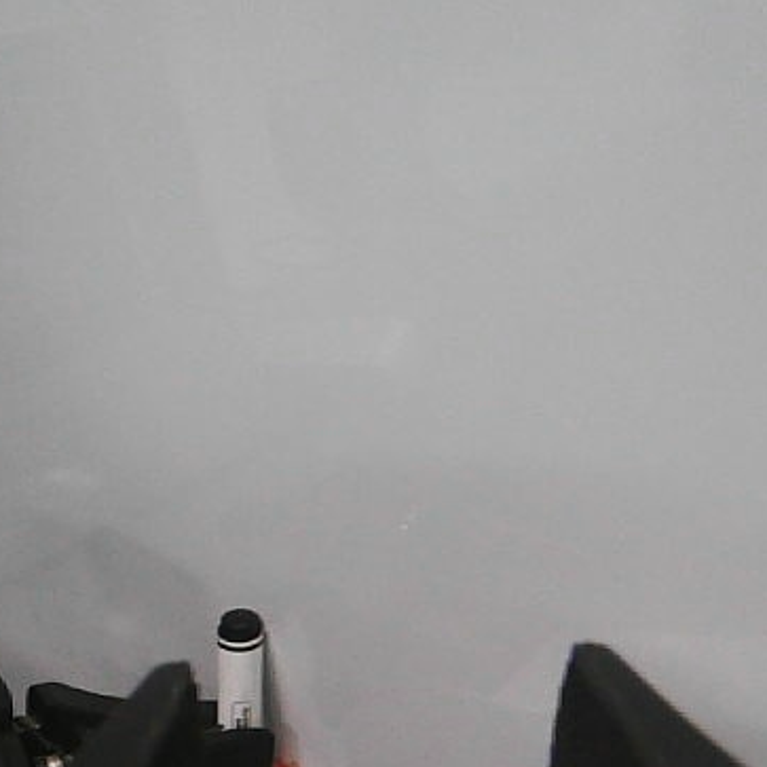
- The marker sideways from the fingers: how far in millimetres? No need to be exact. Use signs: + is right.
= -45
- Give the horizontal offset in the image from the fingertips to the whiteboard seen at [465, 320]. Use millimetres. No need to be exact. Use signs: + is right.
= +20
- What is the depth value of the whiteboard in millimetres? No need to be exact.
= 237
